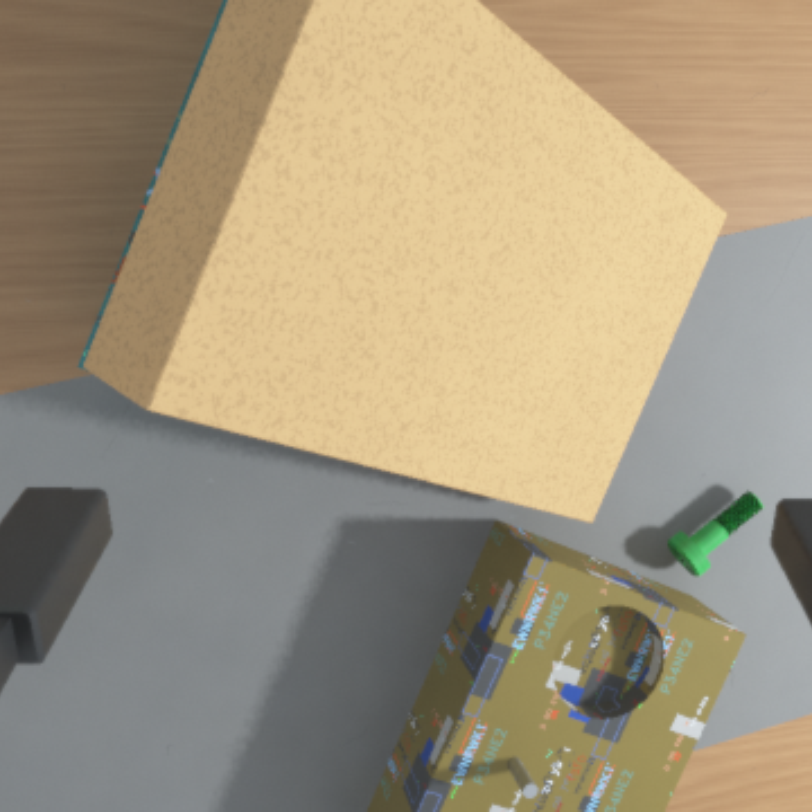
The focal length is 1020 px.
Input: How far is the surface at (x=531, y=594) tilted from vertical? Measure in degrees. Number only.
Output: 89
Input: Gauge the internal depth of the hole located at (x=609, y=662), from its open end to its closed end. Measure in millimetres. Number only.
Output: 12
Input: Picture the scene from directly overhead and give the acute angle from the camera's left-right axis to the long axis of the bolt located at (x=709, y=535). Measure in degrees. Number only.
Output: 37
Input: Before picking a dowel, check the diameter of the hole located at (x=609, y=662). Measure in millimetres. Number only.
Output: 45
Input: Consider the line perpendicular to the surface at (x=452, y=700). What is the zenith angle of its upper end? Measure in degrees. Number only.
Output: 89
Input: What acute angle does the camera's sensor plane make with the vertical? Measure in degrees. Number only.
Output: 75
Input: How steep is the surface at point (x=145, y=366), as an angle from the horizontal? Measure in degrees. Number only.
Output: 57
